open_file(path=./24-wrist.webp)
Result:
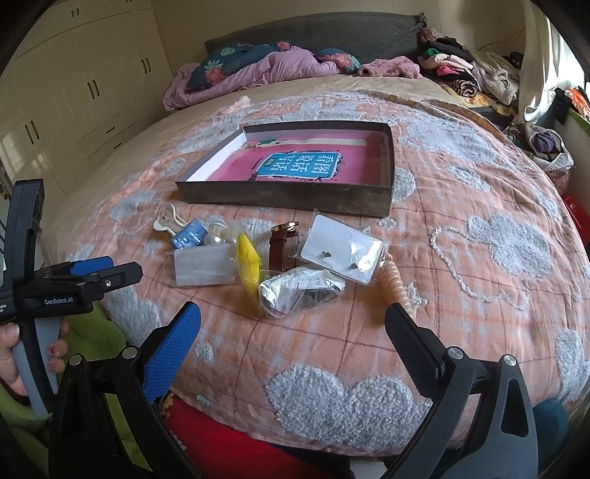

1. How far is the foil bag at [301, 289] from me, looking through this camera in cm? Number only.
17.2
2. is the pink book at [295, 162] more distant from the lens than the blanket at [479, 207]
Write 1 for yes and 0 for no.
1
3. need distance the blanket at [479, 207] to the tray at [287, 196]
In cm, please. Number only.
25.3
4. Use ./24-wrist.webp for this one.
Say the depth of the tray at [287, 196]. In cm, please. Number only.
26.0
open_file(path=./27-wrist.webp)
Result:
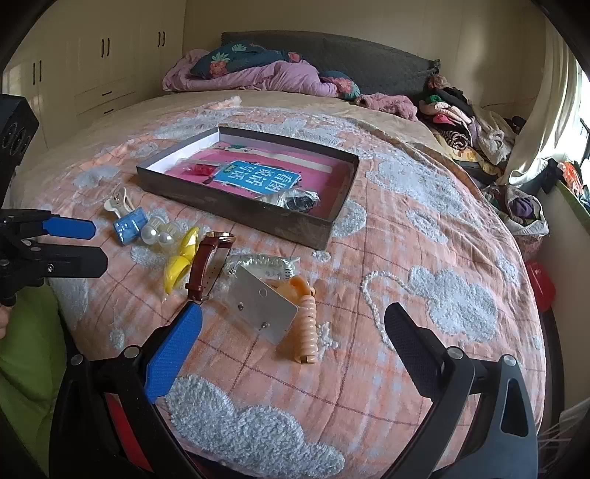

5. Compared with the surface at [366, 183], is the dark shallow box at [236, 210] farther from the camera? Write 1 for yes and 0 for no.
0
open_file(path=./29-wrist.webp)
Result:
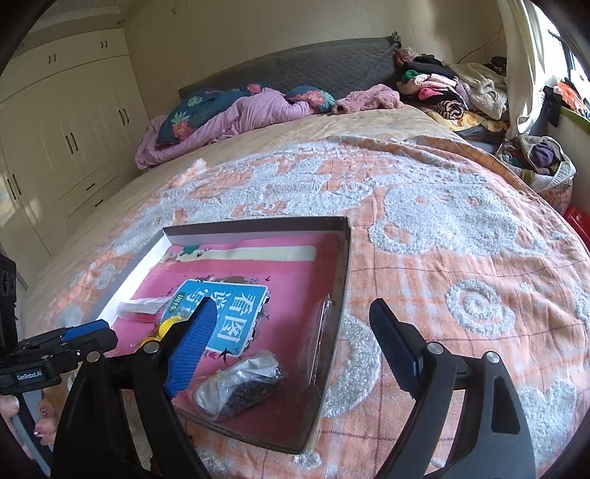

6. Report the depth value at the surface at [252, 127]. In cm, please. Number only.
129.2
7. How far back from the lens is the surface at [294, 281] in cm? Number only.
23.7
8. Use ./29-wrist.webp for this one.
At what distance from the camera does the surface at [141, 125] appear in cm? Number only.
207.4
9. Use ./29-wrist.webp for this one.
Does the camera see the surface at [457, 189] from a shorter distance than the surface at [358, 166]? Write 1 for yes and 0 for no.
1
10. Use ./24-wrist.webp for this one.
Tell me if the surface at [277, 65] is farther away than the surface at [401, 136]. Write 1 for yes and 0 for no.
1
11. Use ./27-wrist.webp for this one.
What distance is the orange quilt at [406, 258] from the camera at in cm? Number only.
24.6
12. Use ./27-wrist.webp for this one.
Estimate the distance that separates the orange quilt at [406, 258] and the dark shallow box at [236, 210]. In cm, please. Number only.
20.7
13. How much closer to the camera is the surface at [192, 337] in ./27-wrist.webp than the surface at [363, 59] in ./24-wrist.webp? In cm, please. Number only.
130.0
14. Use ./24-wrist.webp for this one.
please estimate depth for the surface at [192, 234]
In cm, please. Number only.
24.7
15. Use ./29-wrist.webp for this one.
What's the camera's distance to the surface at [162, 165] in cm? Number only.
132.9
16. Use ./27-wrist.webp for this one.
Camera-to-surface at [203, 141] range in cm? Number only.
40.5
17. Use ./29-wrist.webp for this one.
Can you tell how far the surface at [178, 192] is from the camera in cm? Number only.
58.0
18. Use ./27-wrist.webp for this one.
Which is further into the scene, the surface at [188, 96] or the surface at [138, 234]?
surface at [188, 96]
